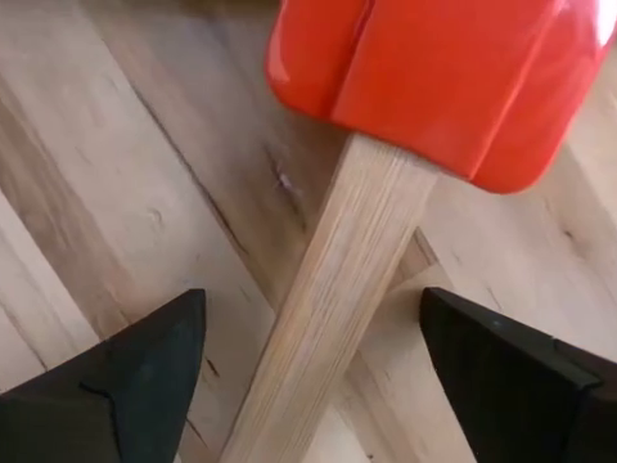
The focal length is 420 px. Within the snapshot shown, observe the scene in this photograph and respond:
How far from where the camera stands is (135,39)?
0.089 m

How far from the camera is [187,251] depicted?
3.73 inches

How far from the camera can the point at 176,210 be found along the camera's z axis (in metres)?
0.094

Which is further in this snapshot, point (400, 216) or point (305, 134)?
point (305, 134)

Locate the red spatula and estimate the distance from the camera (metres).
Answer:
(442,71), 0.063 metres

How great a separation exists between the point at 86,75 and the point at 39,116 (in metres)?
0.014

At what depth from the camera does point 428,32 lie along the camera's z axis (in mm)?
62

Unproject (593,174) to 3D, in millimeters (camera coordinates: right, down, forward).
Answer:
(64, -13, 98)

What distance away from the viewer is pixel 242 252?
0.095m

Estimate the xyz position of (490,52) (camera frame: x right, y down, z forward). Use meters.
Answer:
(0.026, -0.026, 0.062)

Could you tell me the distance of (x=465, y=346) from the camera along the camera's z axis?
8.6cm

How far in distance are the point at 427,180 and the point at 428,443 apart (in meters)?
0.069

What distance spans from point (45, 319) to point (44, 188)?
0.031 metres

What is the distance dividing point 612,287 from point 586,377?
49 millimetres

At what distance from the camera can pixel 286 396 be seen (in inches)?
3.08

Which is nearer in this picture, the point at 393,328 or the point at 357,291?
the point at 357,291

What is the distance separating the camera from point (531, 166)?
6.8 centimetres
